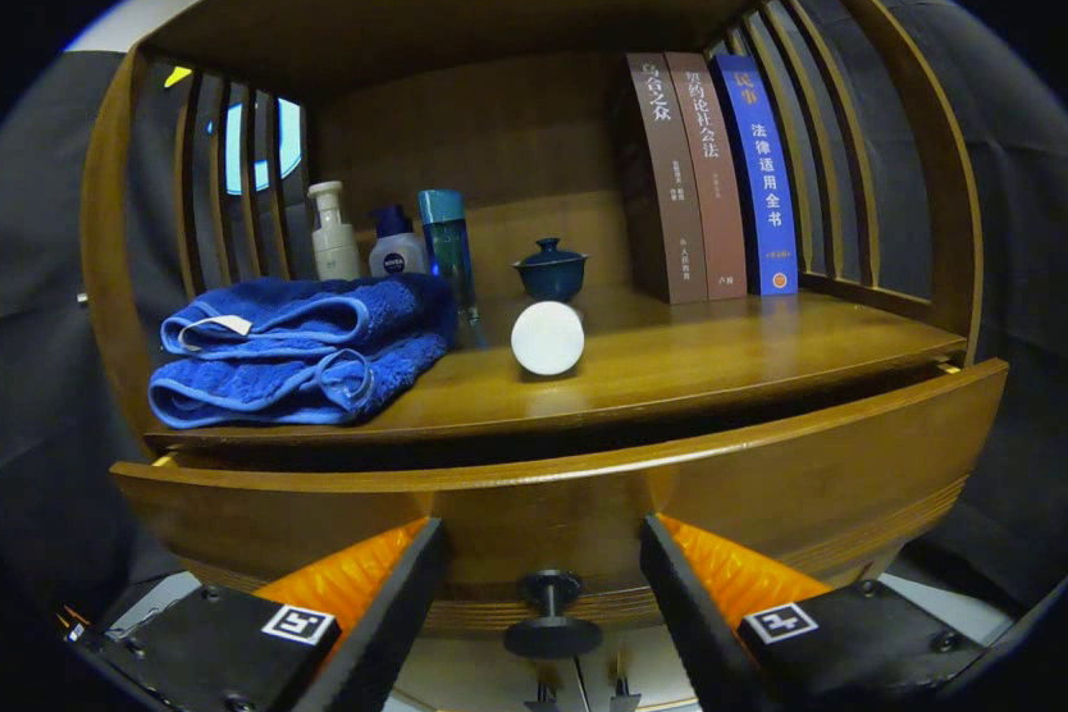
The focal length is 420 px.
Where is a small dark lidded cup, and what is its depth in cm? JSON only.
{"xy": [550, 270], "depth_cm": 36.9}
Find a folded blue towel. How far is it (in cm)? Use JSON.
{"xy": [293, 352], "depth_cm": 18.3}
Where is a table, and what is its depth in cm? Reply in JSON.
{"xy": [742, 357], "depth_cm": 19.6}
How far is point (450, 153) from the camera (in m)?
0.443
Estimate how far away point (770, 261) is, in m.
0.313
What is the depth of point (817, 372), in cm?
16.3
